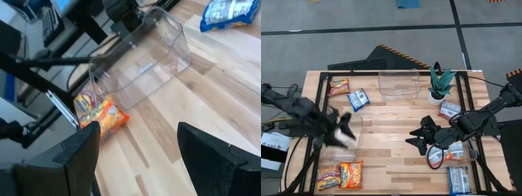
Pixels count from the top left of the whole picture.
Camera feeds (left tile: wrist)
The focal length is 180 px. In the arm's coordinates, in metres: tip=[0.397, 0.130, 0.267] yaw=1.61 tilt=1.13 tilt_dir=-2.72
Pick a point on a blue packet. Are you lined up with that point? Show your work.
Blue packet: at (230, 12)
Going straight down, the gripper lands at: (235, 190)
Gap right in the picture: about 0.117 m (measured in the arm's xy plane; from this camera angle, the point appears left of the landing spot)
Gap up in the picture: about 0.351 m
Picture right, in the arm's axes = (cos(yaw), sin(yaw)) = (cos(1.61), sin(1.61)) = (-0.039, 0.999)
Picture up, in the arm's axes = (-sin(yaw), cos(yaw)) = (-0.999, -0.039)
Move = gap right * picture right + gap up * picture up = 0.117 * (-0.039, 0.999) + 0.351 * (-0.999, -0.039) = (-0.355, 0.103) m
Target = tip + move = (0.397, 0.130) + (-0.355, 0.103) = (0.042, 0.233) m
Length of the move = sqrt((-0.355)^2 + 0.103^2) = 0.370 m
Lined up (within 0.02 m)? 0.370 >= 0.02, so no
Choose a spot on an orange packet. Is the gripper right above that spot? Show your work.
Orange packet: at (102, 117)
Going straight down, the gripper lands at: (235, 190)
Gap right in the picture: about -0.257 m
Gap up in the picture: about 0.200 m
Picture right, in the arm's axes = (cos(yaw), sin(yaw)) = (cos(1.61), sin(1.61)) = (-0.039, 0.999)
Picture up, in the arm's axes = (-sin(yaw), cos(yaw)) = (-0.999, -0.039)
Move = gap right * picture right + gap up * picture up = -0.257 * (-0.039, 0.999) + 0.200 * (-0.999, -0.039) = (-0.190, -0.265) m
Target = tip + move = (0.397, 0.130) + (-0.190, -0.265) = (0.207, -0.135) m
Length of the move = sqrt((-0.190)^2 + (-0.265)^2) = 0.326 m
Lined up (within 0.02 m)? 0.326 >= 0.02, so no
